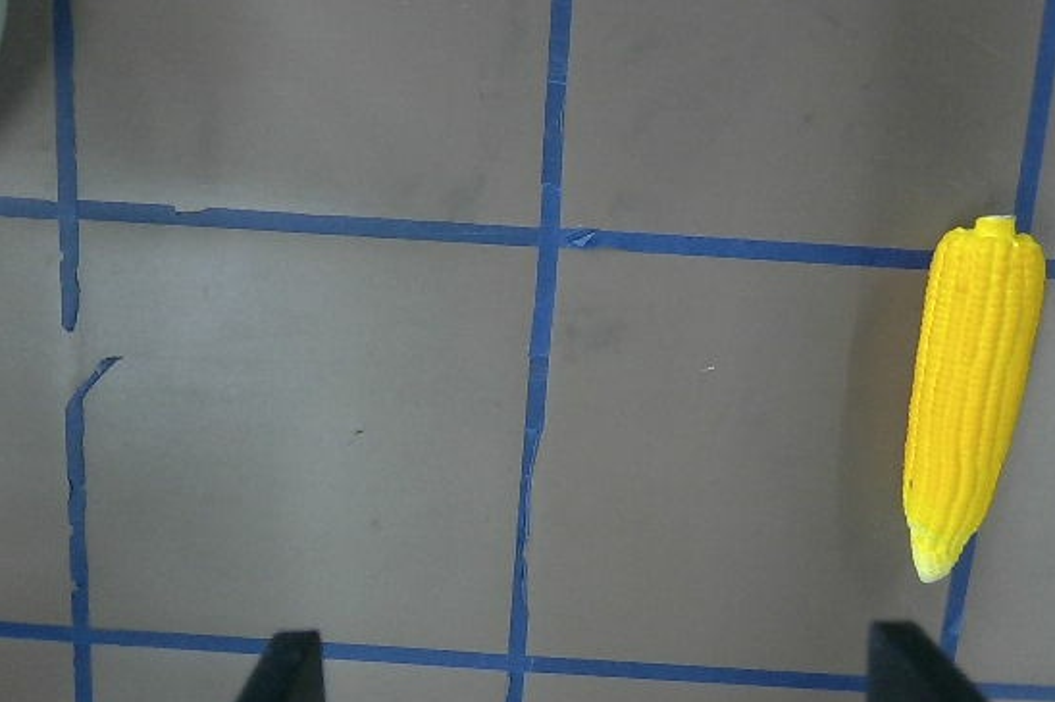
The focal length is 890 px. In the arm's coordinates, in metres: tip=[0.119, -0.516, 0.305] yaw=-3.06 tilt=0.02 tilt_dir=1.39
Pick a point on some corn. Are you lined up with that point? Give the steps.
Corn: pixel (988, 270)
Spot straight below the gripper: (555, 362)
Error right in the image ~ 0.198 m
Error up in the image ~ 0.048 m
Image right, in the arm's axes = (cos(yaw), sin(yaw)) = (cos(-3.06), sin(-3.06)) = (-0.997, -0.082)
Image up, in the arm's axes = (-sin(yaw), cos(yaw)) = (0.082, -0.997)
Move = error right * image right + error up * image up = 0.198 * (-0.997, -0.082) + 0.048 * (0.082, -0.997) = (-0.193, -0.064) m
New position = tip + move = (0.119, -0.516) + (-0.193, -0.064) = (-0.074, -0.580) m
Distance to move = sqrt((-0.193)**2 + (-0.064)**2) = 0.203 m
Lined up (within 0.02 m)? 0.203 >= 0.02, so no
